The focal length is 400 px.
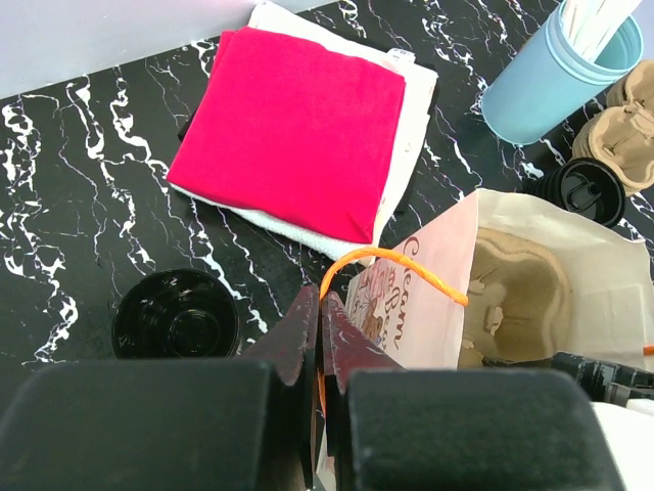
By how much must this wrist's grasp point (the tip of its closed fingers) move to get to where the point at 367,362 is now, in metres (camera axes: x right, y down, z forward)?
(0.010, 0.004, -0.067)

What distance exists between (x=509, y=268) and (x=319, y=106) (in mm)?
286

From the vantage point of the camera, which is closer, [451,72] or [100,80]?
[100,80]

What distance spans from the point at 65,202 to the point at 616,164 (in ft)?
2.316

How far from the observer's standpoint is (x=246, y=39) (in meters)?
0.469

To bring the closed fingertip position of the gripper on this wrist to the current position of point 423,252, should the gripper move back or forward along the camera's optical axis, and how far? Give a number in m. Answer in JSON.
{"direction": "forward", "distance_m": 0.106}

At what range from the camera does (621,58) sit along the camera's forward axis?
459 millimetres

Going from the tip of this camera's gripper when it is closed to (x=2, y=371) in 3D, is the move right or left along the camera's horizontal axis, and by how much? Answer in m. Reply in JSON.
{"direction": "left", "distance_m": 0.025}

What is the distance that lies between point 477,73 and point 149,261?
523mm

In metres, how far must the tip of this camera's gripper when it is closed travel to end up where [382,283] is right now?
0.174

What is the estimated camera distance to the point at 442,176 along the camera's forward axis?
53.0cm

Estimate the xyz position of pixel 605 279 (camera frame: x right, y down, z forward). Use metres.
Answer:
(0.176, 0.019, 0.251)

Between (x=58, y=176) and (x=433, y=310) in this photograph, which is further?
(x=58, y=176)

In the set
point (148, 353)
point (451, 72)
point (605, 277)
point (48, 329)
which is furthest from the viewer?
point (451, 72)

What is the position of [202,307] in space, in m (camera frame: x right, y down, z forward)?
(-0.120, 0.055, 0.380)

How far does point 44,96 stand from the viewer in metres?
0.462

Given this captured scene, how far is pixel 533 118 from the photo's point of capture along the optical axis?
0.512 m

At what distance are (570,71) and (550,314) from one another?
1.026ft

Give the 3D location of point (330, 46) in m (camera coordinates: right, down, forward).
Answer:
(0.003, -0.254, 0.496)

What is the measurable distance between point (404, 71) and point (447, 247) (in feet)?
1.158

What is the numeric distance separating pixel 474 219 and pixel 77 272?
0.403 metres

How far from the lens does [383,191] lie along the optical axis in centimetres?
46.3

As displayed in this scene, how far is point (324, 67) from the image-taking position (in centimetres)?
47.3

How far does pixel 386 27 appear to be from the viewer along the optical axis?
0.579 m

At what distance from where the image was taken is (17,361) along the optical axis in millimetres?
389

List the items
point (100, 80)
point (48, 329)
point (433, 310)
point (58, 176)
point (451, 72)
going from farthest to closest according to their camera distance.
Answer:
point (451, 72)
point (100, 80)
point (58, 176)
point (48, 329)
point (433, 310)

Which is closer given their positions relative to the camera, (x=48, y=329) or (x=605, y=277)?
(x=605, y=277)
